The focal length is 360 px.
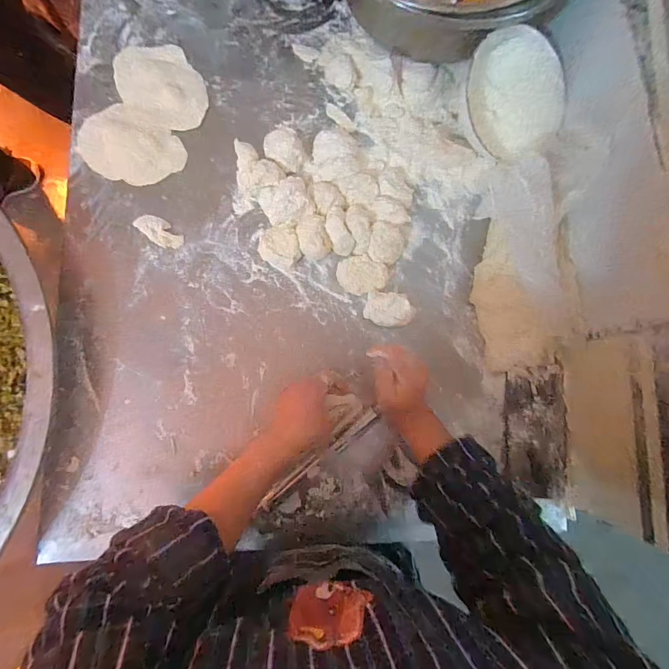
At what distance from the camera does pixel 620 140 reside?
0.458m

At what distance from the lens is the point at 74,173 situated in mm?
509

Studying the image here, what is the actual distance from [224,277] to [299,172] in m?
0.193

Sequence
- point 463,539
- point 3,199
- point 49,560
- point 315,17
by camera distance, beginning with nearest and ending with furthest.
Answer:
point 463,539 → point 49,560 → point 315,17 → point 3,199

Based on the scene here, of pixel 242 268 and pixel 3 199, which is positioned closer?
pixel 242 268

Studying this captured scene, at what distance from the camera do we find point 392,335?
526 millimetres

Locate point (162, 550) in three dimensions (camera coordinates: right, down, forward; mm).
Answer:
(-147, 184, 308)

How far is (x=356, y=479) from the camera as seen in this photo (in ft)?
1.638

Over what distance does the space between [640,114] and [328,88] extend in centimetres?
41.9

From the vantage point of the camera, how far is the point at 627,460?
1.578 feet

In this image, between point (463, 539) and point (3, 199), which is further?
point (3, 199)

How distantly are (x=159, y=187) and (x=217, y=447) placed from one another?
374 millimetres

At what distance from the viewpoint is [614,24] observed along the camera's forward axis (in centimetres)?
46.8

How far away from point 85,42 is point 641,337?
0.858 metres

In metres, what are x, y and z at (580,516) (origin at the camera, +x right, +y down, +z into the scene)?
(0.350, 0.259, 0.514)

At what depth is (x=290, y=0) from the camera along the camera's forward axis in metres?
0.580

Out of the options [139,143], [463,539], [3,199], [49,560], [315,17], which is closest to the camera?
[463,539]

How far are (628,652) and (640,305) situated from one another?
0.351m

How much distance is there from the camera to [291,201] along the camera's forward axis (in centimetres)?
49.3

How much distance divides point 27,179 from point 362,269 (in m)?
1.301

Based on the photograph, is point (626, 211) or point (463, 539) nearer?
point (463, 539)

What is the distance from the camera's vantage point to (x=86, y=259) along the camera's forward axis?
494mm

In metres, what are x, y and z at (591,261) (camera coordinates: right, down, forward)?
(0.350, -0.100, 0.493)
